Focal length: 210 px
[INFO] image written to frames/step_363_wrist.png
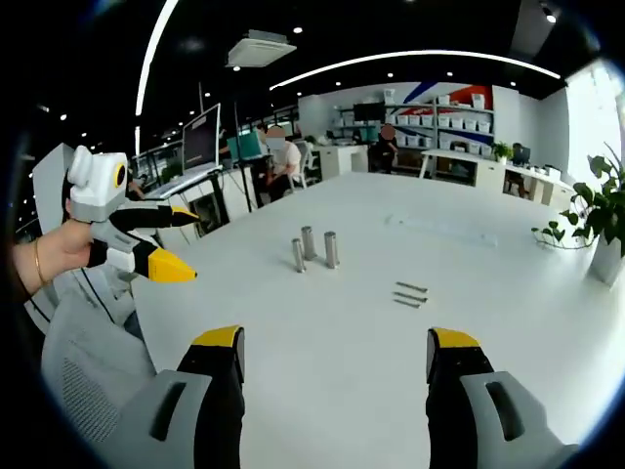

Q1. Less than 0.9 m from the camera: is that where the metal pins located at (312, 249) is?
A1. Yes.

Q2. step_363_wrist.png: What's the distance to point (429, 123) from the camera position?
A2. About 4.11 m.

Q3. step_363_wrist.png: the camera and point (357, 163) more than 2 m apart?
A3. Yes.

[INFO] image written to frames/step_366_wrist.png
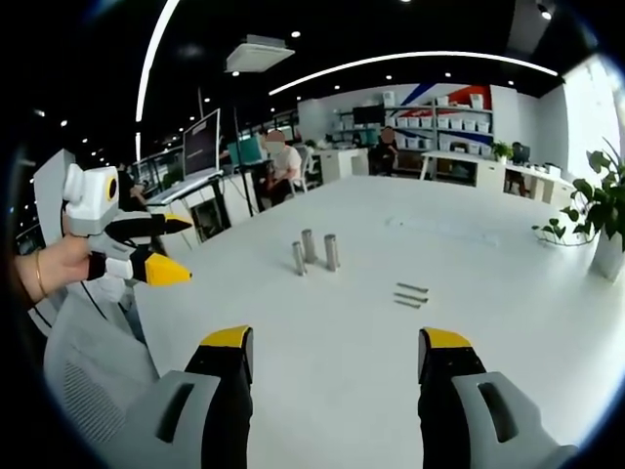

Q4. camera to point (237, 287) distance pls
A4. About 0.35 m.

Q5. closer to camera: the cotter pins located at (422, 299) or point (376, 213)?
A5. The cotter pins located at (422, 299).

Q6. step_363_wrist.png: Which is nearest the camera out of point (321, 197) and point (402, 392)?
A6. Point (402, 392).

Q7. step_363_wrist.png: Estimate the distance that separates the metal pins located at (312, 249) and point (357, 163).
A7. About 3.90 m.

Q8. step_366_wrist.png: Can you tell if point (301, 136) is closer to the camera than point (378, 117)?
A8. No.

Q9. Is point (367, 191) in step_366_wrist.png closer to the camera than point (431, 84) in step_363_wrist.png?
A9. Yes.

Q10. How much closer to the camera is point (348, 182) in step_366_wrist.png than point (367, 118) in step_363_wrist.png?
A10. 2.54 m.

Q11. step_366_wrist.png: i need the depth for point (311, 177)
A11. About 3.81 m.

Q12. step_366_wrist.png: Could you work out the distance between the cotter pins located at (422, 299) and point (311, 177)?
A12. About 3.77 m.

